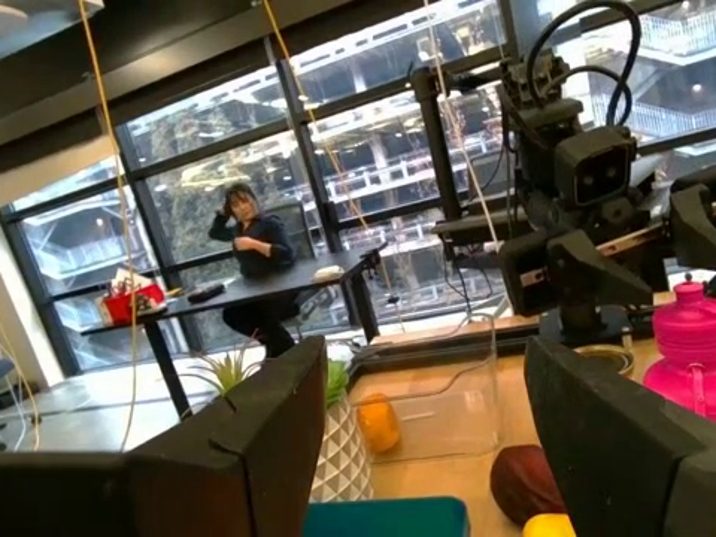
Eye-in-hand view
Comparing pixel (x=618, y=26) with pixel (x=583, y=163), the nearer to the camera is pixel (x=583, y=163).
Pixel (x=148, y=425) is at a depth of 9 feet.
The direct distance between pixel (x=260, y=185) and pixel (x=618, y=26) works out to 7 feet.
